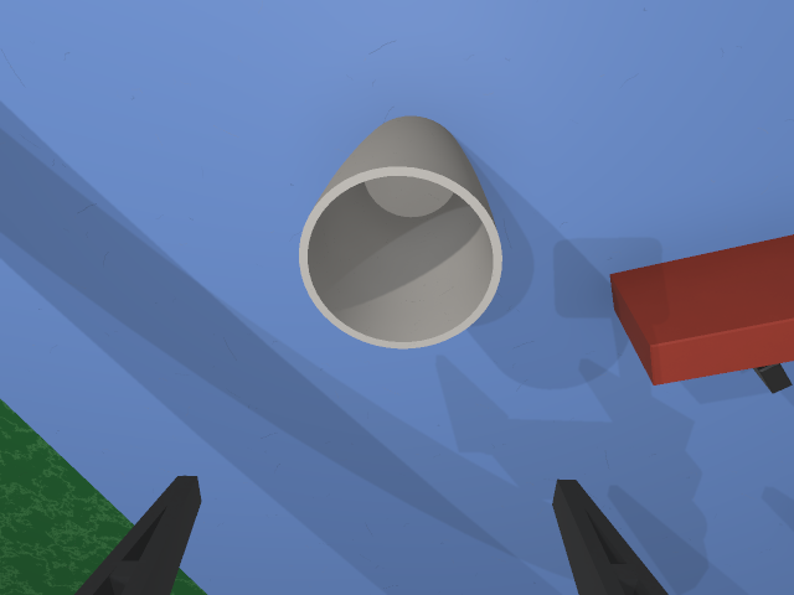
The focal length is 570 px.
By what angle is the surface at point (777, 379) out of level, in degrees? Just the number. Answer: 0
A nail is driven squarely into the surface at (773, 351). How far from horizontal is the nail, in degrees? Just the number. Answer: 90
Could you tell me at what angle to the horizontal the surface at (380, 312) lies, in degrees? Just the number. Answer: 88
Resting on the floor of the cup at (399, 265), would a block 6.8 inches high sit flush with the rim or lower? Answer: No
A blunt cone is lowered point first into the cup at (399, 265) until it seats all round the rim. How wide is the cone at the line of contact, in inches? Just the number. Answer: 2.5
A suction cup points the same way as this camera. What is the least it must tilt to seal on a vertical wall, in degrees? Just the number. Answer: 60
